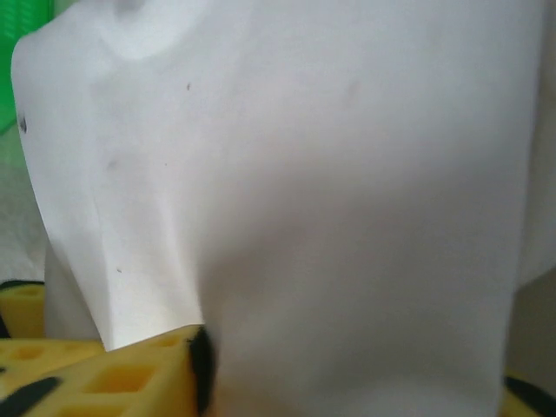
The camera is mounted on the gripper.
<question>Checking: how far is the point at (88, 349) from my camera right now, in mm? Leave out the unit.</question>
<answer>129</answer>
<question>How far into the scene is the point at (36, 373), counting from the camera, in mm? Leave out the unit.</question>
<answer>112</answer>
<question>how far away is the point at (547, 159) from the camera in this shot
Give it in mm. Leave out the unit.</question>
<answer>76</answer>
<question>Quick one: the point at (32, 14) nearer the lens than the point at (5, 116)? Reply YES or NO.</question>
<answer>YES</answer>
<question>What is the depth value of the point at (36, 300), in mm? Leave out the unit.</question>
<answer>168</answer>
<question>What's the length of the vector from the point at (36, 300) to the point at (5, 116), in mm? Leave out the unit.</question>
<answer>258</answer>
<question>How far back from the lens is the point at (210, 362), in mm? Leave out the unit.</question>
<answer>88</answer>
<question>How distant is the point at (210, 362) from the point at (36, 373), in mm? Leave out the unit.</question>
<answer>69</answer>
